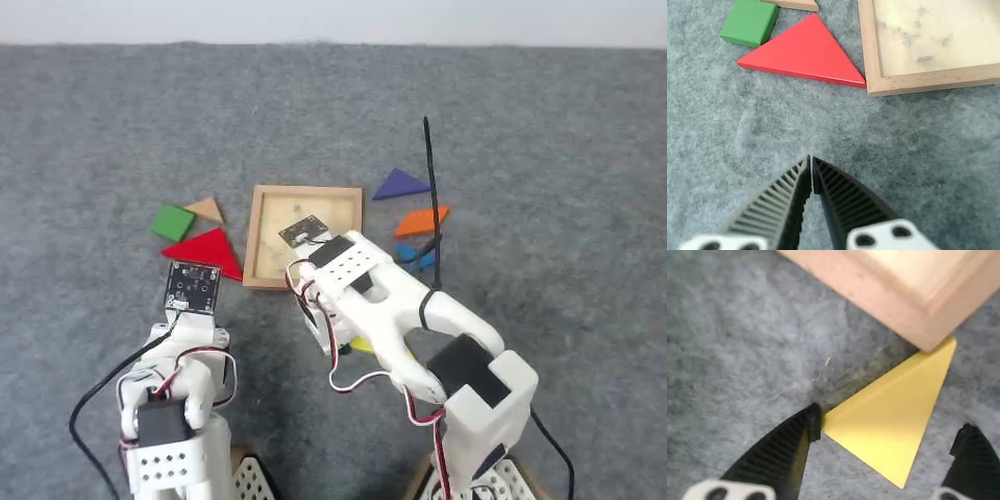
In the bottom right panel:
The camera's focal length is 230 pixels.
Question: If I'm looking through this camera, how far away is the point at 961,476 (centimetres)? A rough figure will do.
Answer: The point at 961,476 sits about 8 centimetres away.

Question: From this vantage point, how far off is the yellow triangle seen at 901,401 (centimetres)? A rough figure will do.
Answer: Roughly 10 centimetres.

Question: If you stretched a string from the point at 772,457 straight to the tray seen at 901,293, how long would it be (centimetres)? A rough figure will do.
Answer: It comes to 7 centimetres.

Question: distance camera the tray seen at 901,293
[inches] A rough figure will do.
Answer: Roughly 3 inches.

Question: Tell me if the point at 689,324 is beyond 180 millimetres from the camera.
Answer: no

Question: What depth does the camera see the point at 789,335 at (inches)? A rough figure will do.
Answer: Looks like 4 inches.

